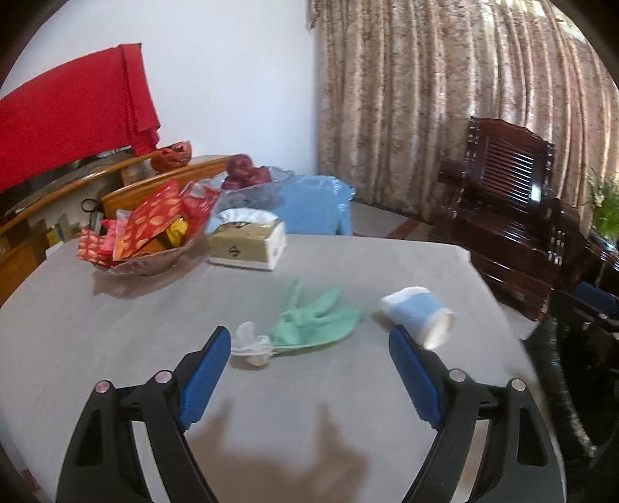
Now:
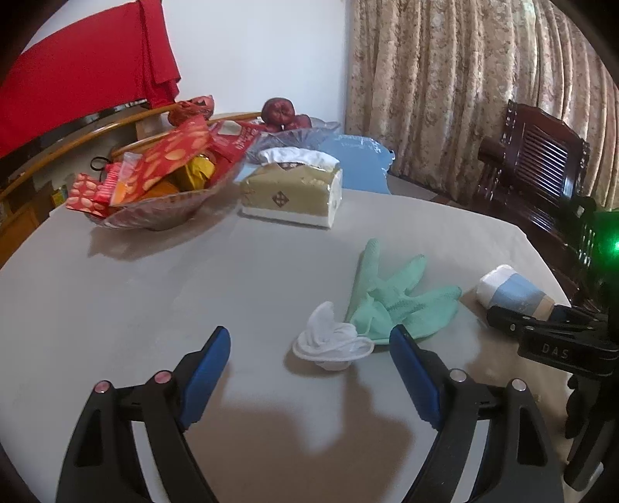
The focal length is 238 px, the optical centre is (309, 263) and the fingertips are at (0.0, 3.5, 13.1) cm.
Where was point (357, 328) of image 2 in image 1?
[270, 338]
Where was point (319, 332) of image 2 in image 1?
[244, 340]
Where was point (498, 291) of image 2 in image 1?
[397, 308]
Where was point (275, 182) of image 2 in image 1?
[230, 238]
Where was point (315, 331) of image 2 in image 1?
[241, 339]
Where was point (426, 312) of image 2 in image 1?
[328, 327]
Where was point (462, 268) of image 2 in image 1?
[377, 291]
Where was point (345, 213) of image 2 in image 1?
[286, 256]
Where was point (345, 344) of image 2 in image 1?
[256, 346]
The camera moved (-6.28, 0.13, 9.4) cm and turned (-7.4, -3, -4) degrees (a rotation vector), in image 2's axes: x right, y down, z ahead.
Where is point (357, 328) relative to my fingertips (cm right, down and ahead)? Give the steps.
Same point in image 1: (270, 338)
Lens distortion: small
With the camera's turn undone = (270, 338) rotated by (7.4, 3, 4) degrees = (280, 303)
Parallax in x = 280 − 357 = -77 px
Pixels from centre = 280 − 309 = -29 px
Depth = (focal length × move right − pixels from centre × move ahead) / parallax = (238 × (-6.28) − (-29) × 9.4) / (-77) = (-1494.64 − (-272.6)) / (-77) = -1222.04 / (-77) = 15.9 cm
Right of the camera ≈ 3.3 cm
Down from the camera ≈ 4.5 cm
Offset = (right, down, depth) − fingertips = (3.3, 4.5, 15.9) − (0.0, 3.5, 13.1) = (3.3, 1.0, 2.8) cm
Is that point where the fingertips would close? no
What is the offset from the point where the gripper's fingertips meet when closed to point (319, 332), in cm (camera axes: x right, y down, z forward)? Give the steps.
Same point in image 1: (244, 340)
Lens distortion: too large to triangulate
Depth ≈ 13.0 cm
Right of the camera = (x − centre x) × depth / focal length = (319 − 309) × 13.0 / 238 = 0.5 cm
Down from the camera = (y − centre y) × depth / focal length = (332 − 263) × 13.0 / 238 = 3.8 cm
Offset = (right, down, depth) − fingertips = (0.5, 3.8, 13.0) − (0.0, 3.5, 13.1) = (0.5, 0.3, -0.1) cm
Is that point where the fingertips would close? yes
